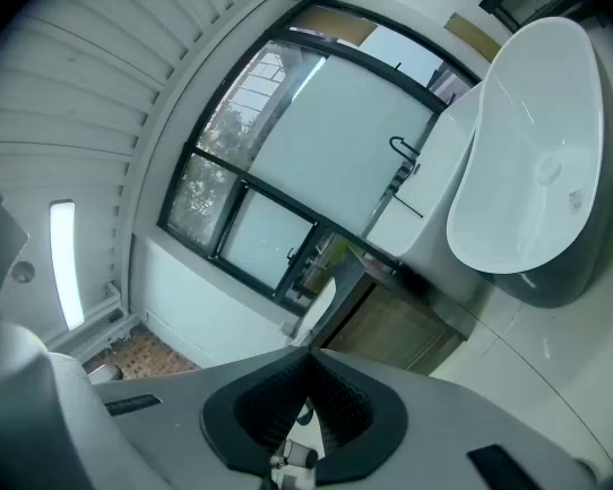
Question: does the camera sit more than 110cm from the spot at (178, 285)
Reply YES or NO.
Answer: YES.

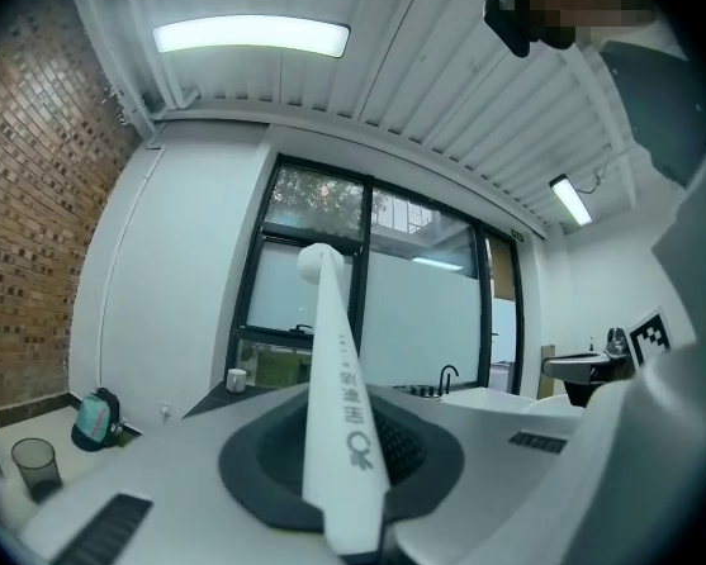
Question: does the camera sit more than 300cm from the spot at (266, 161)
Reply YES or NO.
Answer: NO.

